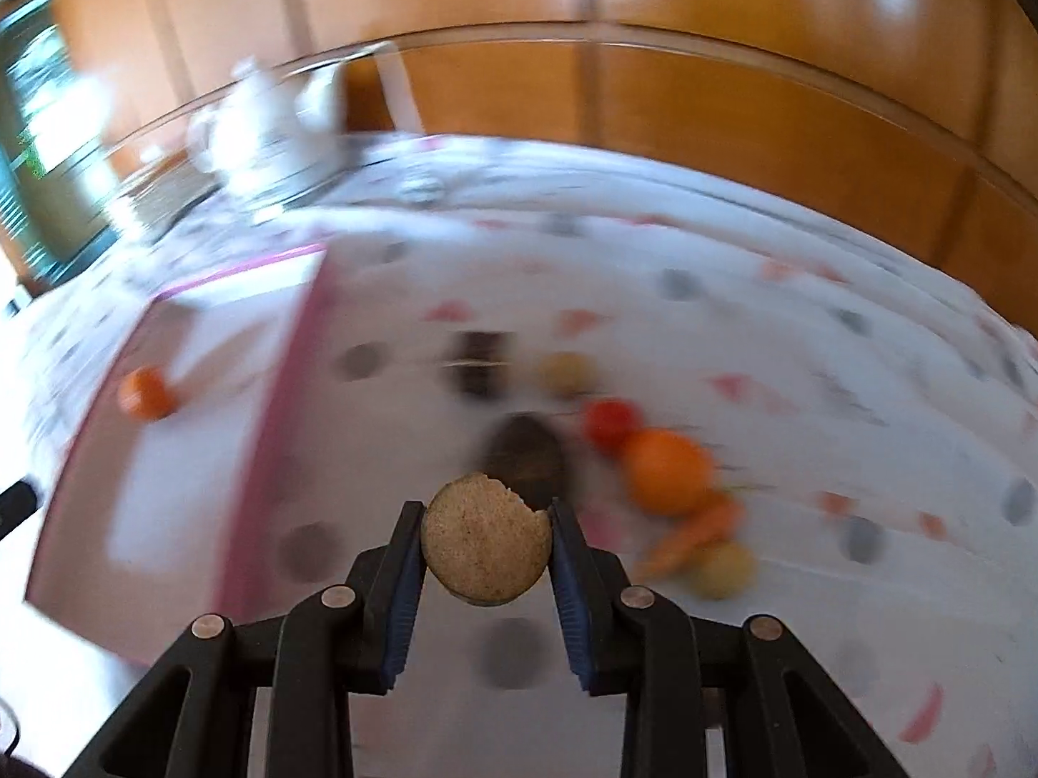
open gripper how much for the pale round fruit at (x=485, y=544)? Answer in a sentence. A gripper closing on the pale round fruit at (x=485, y=544) needs an opening of about 33 mm.
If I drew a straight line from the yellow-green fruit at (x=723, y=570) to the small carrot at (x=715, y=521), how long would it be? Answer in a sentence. The yellow-green fruit at (x=723, y=570) and the small carrot at (x=715, y=521) are 23 mm apart.
